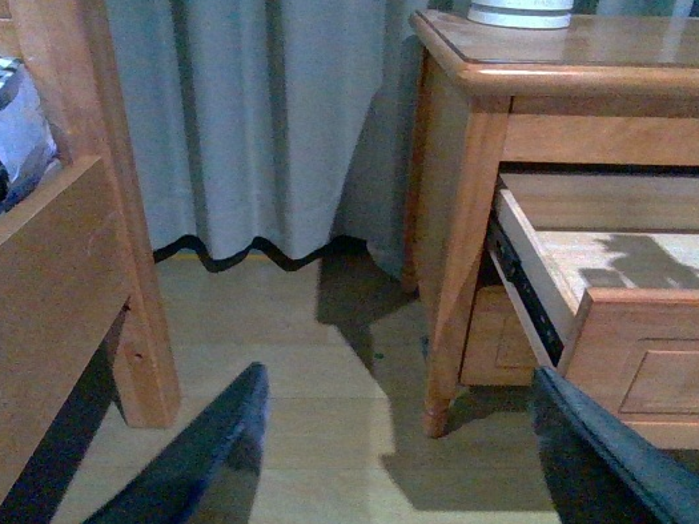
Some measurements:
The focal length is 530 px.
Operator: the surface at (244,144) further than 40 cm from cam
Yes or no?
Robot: yes
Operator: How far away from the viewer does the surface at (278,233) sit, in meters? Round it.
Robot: Around 1.08 m.
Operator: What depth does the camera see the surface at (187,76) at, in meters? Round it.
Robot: Somewhere near 0.89 m.
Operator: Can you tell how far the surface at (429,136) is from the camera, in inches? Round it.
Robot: Estimated at 29 in.
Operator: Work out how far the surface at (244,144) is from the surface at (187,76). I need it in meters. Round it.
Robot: The distance is about 0.15 m.
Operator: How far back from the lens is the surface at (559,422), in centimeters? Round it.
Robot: About 9 cm from the camera.
